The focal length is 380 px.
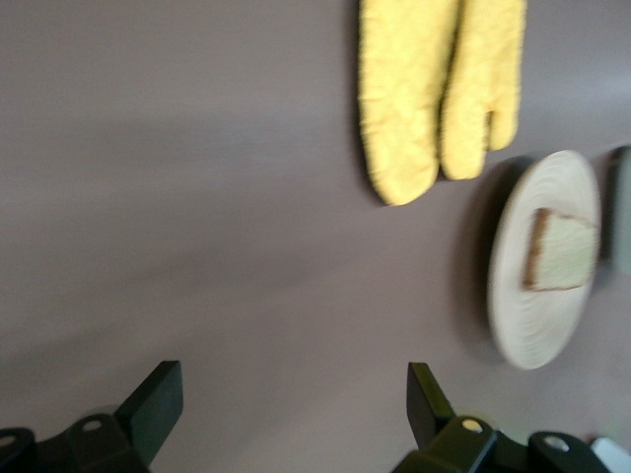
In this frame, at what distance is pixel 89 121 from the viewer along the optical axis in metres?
0.22

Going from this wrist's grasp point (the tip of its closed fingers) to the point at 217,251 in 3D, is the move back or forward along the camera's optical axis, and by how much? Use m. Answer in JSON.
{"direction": "forward", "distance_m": 0.111}

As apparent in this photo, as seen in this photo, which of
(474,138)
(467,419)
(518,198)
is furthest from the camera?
(518,198)

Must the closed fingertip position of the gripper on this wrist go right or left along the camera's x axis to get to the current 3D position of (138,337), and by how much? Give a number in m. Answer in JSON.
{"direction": "left", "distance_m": 0.108}

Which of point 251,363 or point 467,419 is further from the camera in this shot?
point 251,363

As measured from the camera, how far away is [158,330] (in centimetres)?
25.6

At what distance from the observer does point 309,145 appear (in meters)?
0.31

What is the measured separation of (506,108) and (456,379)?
338mm

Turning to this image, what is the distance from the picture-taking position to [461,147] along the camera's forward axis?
1.262 feet

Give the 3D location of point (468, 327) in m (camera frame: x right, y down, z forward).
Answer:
(0.193, 0.112, 0.490)

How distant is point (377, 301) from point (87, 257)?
255 mm

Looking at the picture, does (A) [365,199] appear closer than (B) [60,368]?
No

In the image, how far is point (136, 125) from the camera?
0.766 ft

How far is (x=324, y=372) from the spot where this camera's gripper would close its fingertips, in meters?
0.20

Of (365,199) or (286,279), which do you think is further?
(365,199)

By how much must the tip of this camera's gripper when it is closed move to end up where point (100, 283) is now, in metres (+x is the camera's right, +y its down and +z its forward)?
(-0.123, -0.036, 0.068)

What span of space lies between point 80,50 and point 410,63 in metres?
0.26

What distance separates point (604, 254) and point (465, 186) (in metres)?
0.53

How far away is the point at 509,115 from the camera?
0.45 metres

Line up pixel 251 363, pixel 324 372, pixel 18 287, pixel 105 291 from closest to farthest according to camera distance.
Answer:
pixel 18 287, pixel 105 291, pixel 251 363, pixel 324 372

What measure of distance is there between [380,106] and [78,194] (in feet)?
0.79

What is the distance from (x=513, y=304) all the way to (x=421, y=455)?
0.49 meters

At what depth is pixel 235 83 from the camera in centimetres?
26.7

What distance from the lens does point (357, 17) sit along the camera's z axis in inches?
12.65

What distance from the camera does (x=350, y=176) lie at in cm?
34.0

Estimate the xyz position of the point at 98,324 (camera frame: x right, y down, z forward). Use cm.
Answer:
(-13.6, 5.2, 23.4)

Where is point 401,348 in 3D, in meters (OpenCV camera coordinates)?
(0.090, 0.117, 0.414)
